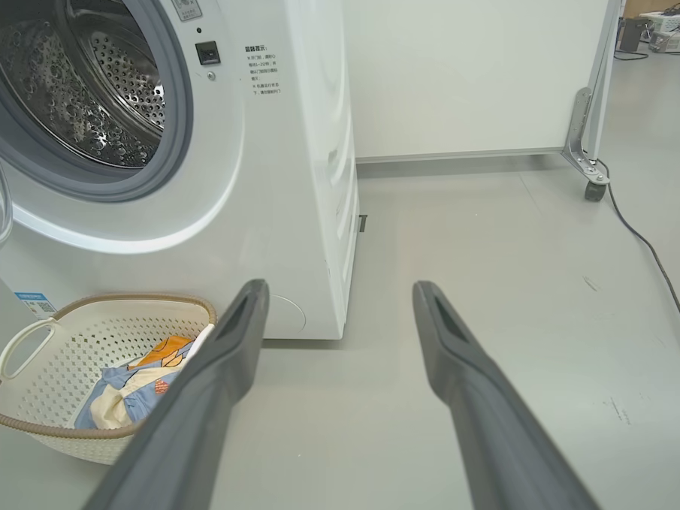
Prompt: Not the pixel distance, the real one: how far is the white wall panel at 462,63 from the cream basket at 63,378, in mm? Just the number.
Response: 1038

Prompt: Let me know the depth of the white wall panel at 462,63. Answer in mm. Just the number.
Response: 914

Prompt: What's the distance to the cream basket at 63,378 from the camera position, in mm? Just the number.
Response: 539

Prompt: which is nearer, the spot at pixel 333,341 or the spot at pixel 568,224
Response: spot at pixel 333,341

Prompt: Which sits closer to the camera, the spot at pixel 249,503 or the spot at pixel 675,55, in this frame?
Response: spot at pixel 249,503

